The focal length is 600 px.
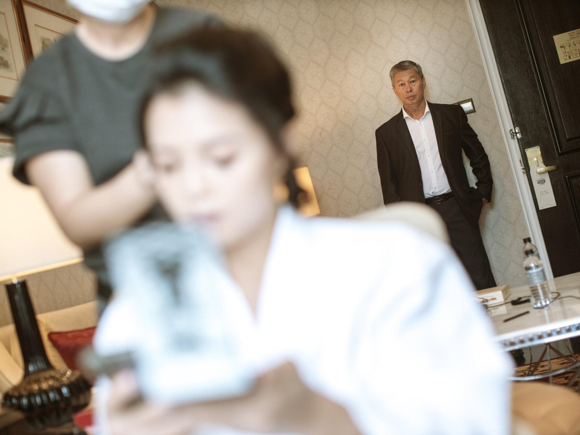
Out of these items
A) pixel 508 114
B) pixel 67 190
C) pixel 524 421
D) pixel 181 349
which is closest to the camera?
pixel 181 349

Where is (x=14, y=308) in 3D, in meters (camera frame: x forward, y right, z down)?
(1.05, -0.48, 0.16)

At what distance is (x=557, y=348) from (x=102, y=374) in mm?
2547

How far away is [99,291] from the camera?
2.77 feet

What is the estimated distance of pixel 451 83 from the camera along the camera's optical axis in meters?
3.23

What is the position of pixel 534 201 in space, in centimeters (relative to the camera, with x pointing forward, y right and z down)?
(298, 121, -8)

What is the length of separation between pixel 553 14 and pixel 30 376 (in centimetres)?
268

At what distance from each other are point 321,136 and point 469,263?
103 centimetres

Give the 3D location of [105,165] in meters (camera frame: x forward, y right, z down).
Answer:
(0.84, -0.26, -0.07)

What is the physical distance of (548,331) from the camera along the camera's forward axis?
62.1 inches

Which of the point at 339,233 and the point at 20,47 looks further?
the point at 20,47

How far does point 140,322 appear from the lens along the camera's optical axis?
75 cm

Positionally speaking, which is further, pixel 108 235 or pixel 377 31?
pixel 377 31

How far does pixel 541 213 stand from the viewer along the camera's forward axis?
2.93 m

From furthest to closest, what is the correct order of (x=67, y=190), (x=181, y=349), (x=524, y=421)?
(x=524, y=421) → (x=67, y=190) → (x=181, y=349)

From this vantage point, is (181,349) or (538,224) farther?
(538,224)

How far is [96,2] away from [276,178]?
0.37 meters

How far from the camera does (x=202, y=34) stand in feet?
2.57

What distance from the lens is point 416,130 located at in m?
3.15

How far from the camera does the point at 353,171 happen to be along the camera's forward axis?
3.10 m

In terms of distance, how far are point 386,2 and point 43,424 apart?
2599mm

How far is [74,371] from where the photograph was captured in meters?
1.07

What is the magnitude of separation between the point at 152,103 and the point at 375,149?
2440 millimetres
